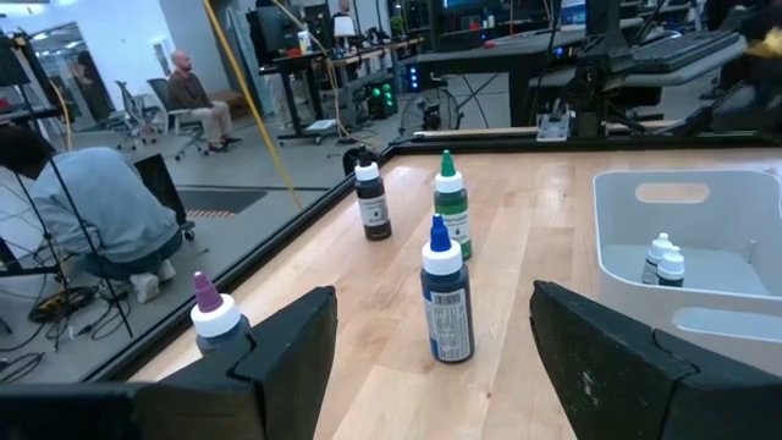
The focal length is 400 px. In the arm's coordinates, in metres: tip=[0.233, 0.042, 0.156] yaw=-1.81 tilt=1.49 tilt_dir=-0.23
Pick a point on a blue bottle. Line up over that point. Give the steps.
Blue bottle: pixel (446, 293)
Going straight down, the gripper lands: below the image
Offset right in the image: about 0.014 m
Offset up in the image: about 0.139 m
Image right, in the arm's axes = (cos(yaw), sin(yaw)) = (cos(-1.81), sin(-1.81)) = (-0.237, -0.972)
Image up, in the arm's axes = (-sin(yaw), cos(yaw)) = (0.972, -0.237)
Move = offset right * image right + offset up * image up = 0.014 * (-0.237, -0.972) + 0.139 * (0.972, -0.237) = (0.132, -0.047) m
Target = tip + move = (0.233, 0.042) + (0.132, -0.047) = (0.365, -0.005) m
Distance to move = sqrt(0.132^2 + (-0.047)^2) = 0.140 m
Already lined up (within 0.02 m)? 0.140 >= 0.02, so no
